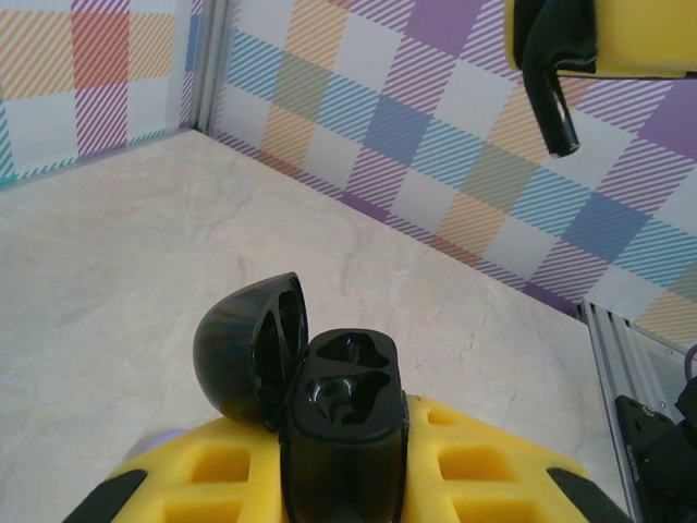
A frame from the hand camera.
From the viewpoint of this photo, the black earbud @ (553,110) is 8.7 cm away.
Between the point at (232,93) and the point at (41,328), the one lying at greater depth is the point at (232,93).
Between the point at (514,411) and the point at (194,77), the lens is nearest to the point at (514,411).
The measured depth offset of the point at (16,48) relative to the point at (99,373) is 10.8 cm.
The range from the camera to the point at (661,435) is 43.4 cm.
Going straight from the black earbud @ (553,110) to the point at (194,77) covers 76.0 cm.
